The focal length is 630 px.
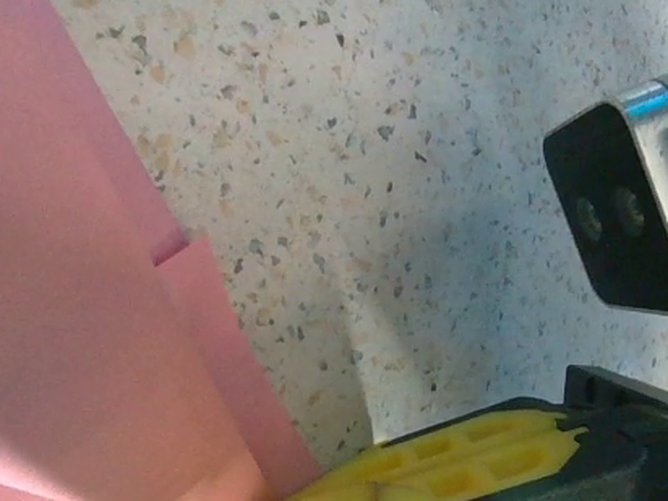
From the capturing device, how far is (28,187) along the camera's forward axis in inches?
3.65

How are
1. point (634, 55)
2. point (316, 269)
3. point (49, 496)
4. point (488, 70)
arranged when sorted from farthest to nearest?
point (634, 55), point (488, 70), point (316, 269), point (49, 496)

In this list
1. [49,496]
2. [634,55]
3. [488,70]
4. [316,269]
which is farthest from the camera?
[634,55]

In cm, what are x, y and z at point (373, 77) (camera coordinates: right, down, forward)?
(0.8, -3.6, 13.4)

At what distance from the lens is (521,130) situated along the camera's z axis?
16.9cm

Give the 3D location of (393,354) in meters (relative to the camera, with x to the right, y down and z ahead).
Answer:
(0.013, 0.024, 0.141)

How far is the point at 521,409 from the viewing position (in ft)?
0.432

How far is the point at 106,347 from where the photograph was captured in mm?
100

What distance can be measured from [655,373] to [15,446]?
0.730ft

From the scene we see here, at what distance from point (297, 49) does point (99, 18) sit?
37 mm

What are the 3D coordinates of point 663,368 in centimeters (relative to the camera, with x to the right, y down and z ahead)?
(12.9, 4.6, 23.8)

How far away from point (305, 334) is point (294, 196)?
0.027 m

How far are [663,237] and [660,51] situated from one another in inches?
5.75

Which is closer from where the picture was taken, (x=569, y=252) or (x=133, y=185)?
(x=133, y=185)

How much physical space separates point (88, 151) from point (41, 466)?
4.8 centimetres

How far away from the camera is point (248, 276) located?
0.117 metres

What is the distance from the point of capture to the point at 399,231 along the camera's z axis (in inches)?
5.55

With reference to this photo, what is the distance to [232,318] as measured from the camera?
0.376 ft

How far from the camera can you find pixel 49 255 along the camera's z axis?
0.095m

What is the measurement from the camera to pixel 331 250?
0.129m

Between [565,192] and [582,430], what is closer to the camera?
[582,430]

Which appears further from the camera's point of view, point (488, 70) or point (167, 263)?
point (488, 70)
